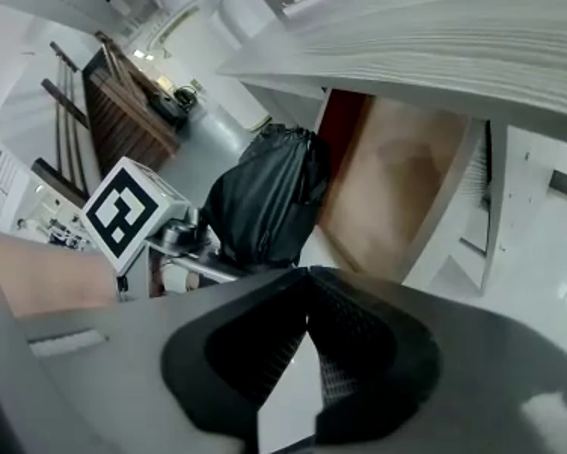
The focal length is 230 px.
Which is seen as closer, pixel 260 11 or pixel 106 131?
pixel 260 11

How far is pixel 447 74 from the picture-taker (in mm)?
55

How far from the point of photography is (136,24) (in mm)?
3031

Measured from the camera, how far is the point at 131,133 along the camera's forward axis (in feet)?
9.31

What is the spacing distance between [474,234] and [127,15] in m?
5.44

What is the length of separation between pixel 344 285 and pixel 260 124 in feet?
4.40

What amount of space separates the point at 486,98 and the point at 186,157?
7.829 feet

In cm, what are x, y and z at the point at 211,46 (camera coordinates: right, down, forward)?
(-41.7, -91.8, 93.3)

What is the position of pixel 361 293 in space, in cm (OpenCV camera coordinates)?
(2.9, 2.7, 8.8)

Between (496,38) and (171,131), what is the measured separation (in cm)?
302.0

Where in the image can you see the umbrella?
(270, 195)

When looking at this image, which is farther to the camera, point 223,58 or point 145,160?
point 145,160

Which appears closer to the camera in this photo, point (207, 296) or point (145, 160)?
point (207, 296)

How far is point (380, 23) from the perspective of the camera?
0.342 feet

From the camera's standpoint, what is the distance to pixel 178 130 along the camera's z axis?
331.4 centimetres

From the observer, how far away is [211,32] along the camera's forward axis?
89.9 cm

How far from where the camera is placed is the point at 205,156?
1.72 meters

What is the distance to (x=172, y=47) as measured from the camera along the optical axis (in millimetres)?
888
